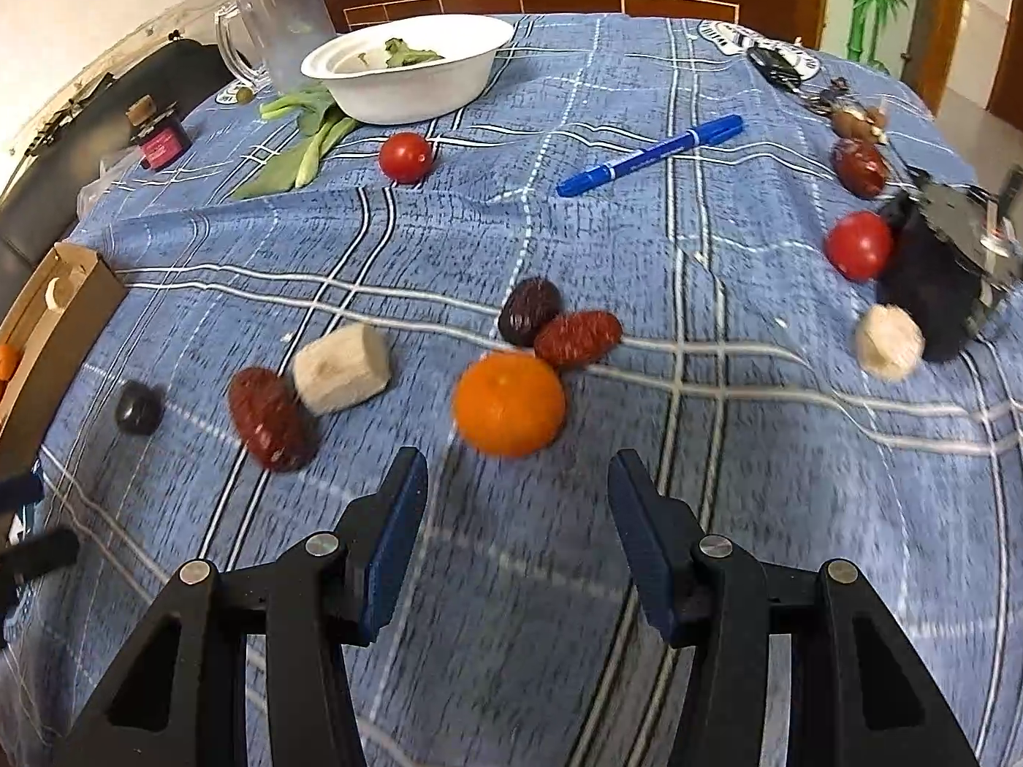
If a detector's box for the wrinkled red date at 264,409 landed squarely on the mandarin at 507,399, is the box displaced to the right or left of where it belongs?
right
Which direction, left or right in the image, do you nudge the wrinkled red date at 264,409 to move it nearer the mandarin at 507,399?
right
